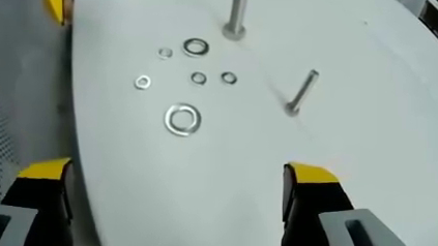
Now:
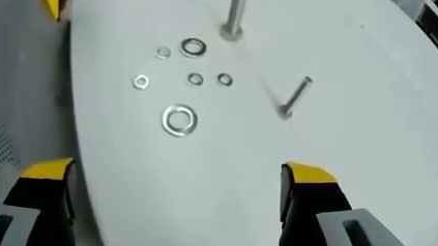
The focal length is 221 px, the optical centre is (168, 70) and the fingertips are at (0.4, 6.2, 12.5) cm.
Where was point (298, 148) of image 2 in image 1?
[305, 145]
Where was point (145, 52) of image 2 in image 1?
[147, 53]
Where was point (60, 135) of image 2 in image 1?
[62, 137]
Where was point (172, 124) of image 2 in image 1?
[175, 124]
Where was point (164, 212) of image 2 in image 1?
[166, 214]
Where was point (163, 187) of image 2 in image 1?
[165, 188]
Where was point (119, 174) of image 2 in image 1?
[120, 175]
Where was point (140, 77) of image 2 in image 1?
[141, 77]
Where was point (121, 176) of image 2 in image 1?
[122, 177]
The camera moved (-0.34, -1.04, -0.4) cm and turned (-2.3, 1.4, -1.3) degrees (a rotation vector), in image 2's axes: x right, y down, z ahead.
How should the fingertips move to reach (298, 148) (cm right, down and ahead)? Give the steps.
In image 1: (305, 145)
Lens distortion: significant, but it mostly cancels in the depth
Corrected for the turn = (305, 145) rotated by (2.3, -1.4, 1.3) degrees = (294, 137)
Shift in y = 137 − 148 = -11 px
Pixels from centre = 137 − 70 = 67 px
Depth = (focal length × move down − pixels from centre × move ahead) ÷ shift = (221 × (-1.04) − 67 × (-0.4)) ÷ (-11) = (-229.84 − (-26.8)) ÷ (-11) = -203.04 ÷ (-11) = 18.5 cm
Right of the camera ≈ 13.1 cm
Down from the camera ≈ 7.9 cm
Offset = (right, down, depth) − fingertips = (13.1, 7.9, 18.5) − (0.4, 6.2, 12.5) = (12.7, 1.7, 6.0) cm
Would the fingertips close on that exact spot? no
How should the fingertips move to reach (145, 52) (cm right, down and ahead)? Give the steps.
In image 1: (147, 53)
Lens distortion: small
Corrected for the turn = (147, 53) rotated by (2.3, -1.4, 1.3) degrees = (142, 43)
Shift in y = 43 − 52 = -9 px, too small to triangulate
Depth by eye ≈ 28.6 cm
Right of the camera = (x − centre x) × depth ÷ focal length = (145 − 168) × 28.6 ÷ 221 = -3.0 cm
Down from the camera = (y − centre y) × depth ÷ focal length = (52 − 70) × 28.6 ÷ 221 = -2.3 cm
Offset = (right, down, depth) − fingertips = (-3.0, -2.3, 28.6) − (0.4, 6.2, 12.5) = (-3.4, -8.5, 16.1) cm
Would the fingertips close on that exact spot? no
